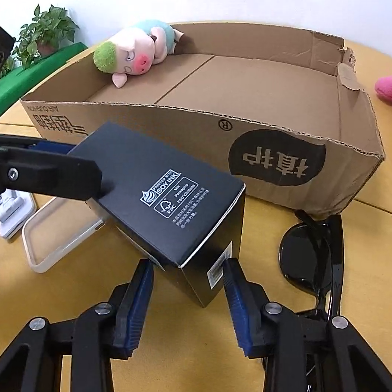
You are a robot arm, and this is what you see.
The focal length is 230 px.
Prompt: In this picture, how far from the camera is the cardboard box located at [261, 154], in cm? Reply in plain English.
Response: The camera is separated from the cardboard box located at [261, 154] by 14.8 cm.

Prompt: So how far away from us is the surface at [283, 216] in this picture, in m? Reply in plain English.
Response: From the lens, the surface at [283, 216] is about 0.184 m away.

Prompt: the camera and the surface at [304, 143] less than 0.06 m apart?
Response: Nope.

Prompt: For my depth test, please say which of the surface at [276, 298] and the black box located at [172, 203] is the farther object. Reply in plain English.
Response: Of the surface at [276, 298] and the black box located at [172, 203], the one sitting further away is the surface at [276, 298].

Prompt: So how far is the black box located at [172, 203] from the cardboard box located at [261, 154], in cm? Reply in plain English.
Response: From the black box located at [172, 203] to the cardboard box located at [261, 154] it is 8.8 cm.

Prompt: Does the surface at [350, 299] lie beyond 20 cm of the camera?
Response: Nope.

